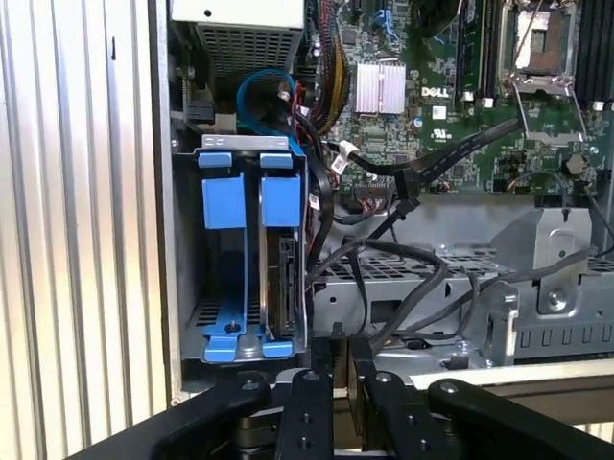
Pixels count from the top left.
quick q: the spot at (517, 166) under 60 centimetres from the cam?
Yes

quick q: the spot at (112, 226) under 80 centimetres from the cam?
Yes

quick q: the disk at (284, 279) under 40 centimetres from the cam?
Yes

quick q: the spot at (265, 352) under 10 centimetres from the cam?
No

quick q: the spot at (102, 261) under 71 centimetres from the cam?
Yes

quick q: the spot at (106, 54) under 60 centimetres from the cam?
Yes

